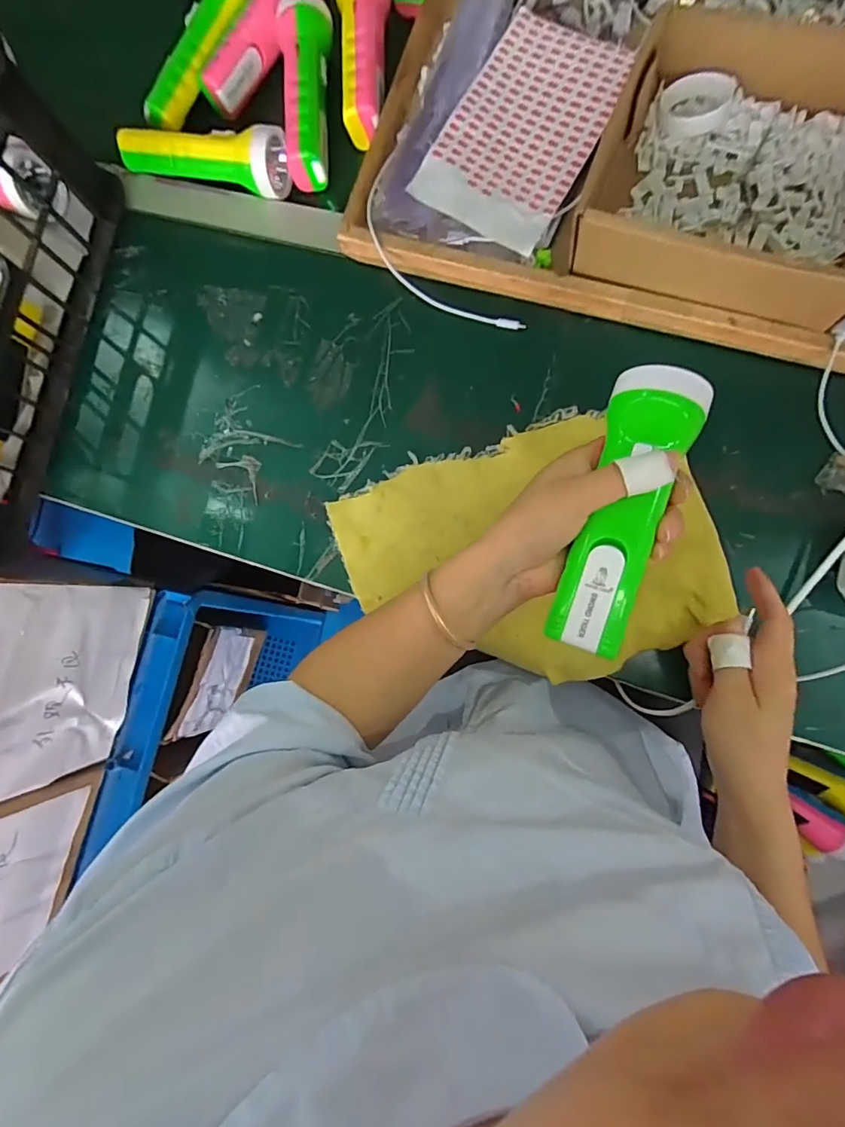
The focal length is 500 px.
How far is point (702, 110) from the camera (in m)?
0.411
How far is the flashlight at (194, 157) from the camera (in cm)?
46.9
